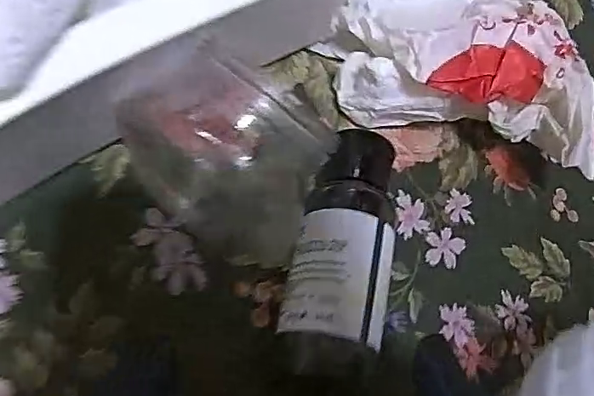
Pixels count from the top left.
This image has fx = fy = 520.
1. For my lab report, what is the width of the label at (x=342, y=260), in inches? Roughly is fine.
1 inch wide.
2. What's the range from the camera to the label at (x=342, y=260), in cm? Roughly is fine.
The label at (x=342, y=260) sits about 13 centimetres away.
